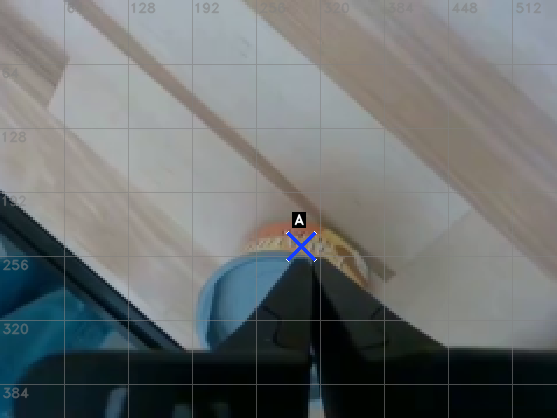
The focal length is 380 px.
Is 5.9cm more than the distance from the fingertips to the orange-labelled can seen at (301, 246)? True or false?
True
